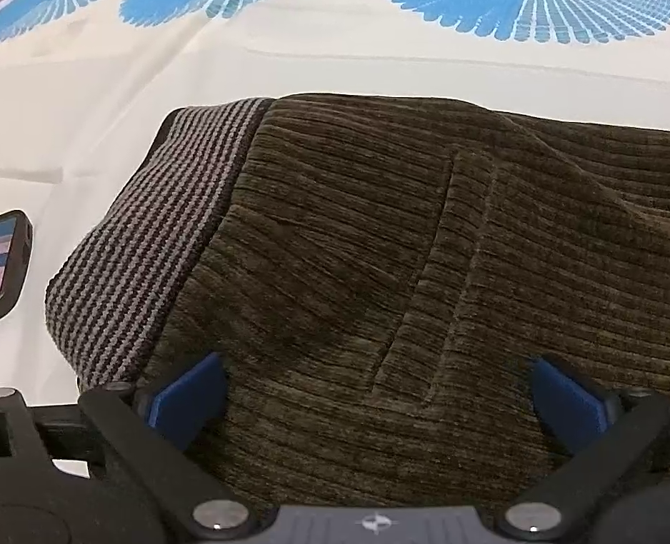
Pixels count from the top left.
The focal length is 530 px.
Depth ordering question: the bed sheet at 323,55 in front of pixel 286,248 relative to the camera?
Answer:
no
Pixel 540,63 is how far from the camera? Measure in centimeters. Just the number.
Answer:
31.0
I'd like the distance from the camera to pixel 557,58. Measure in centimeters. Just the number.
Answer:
31.1
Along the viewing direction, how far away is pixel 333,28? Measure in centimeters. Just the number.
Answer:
37.2
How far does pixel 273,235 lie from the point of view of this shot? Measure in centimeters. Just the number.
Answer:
17.8
